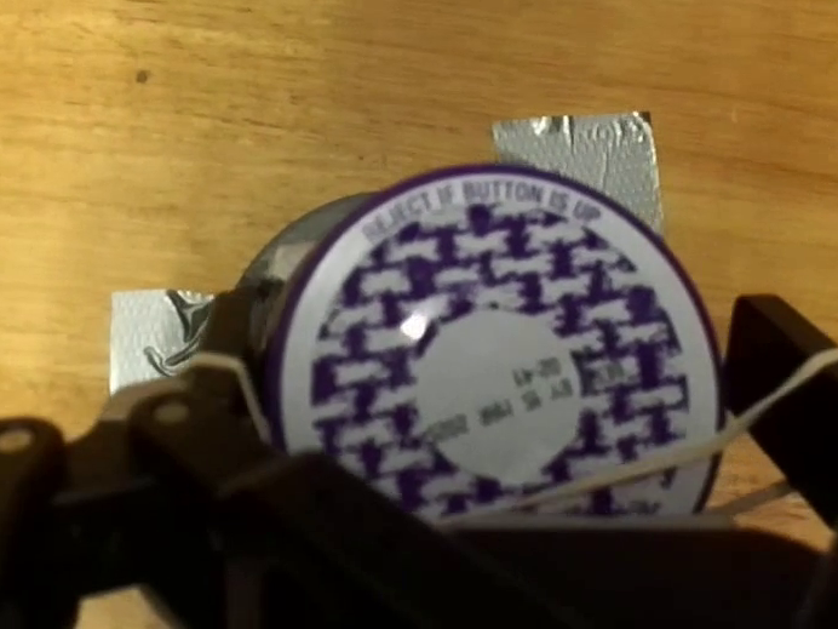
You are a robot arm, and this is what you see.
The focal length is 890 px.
To grasp the purple-white lid, the gripper must open about 61 millimeters.
